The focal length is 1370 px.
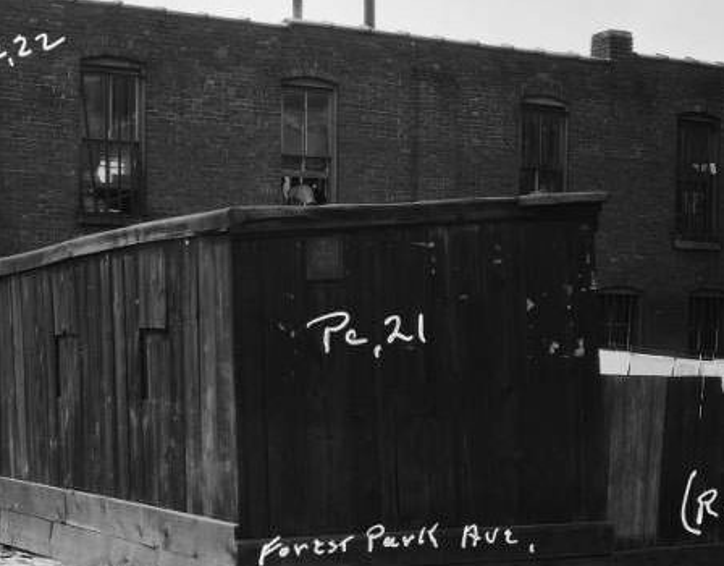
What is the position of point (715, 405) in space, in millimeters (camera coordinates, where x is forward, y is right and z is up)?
(11966, 2973, -1033)

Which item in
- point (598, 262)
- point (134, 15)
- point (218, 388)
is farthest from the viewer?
point (598, 262)

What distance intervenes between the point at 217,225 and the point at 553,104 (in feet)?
57.1

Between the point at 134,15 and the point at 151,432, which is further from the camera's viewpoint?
the point at 134,15

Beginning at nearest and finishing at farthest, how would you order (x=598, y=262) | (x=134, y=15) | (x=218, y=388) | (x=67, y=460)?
(x=218, y=388) → (x=67, y=460) → (x=134, y=15) → (x=598, y=262)

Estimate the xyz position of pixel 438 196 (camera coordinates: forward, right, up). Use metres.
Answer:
(24.68, 1.35, 1.55)

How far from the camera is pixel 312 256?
10140 millimetres

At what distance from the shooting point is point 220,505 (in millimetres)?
10107

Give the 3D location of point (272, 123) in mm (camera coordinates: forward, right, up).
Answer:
(23539, -1550, 2751)

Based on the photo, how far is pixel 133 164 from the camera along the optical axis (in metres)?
22.4

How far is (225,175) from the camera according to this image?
23136 millimetres

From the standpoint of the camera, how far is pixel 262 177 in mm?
23498

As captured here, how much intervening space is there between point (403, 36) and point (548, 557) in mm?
15422

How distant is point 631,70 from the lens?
2745 cm

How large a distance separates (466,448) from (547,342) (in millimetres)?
1050

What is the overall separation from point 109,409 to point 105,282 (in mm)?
1150

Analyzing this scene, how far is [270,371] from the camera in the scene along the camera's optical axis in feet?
32.9

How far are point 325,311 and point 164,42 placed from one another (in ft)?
43.9

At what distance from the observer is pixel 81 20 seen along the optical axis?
21.7m

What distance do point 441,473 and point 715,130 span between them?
19.8m

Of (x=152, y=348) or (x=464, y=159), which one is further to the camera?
(x=464, y=159)

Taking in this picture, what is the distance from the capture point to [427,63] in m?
25.0

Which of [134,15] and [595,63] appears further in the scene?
[595,63]
